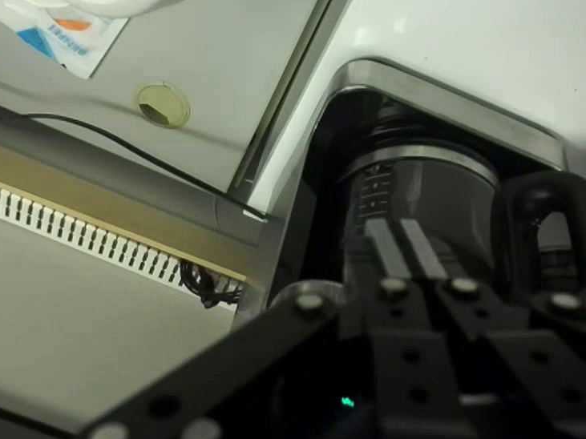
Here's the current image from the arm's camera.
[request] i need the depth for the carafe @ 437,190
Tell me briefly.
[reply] The carafe @ 437,190 sits about 15.4 in away.
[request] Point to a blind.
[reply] I can't answer that: there isn't a blind in the photo.
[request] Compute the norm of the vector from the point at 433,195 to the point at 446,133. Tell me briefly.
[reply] About 2.6 in.
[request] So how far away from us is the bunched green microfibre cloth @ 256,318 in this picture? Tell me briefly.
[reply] I can't find the bunched green microfibre cloth in this picture.
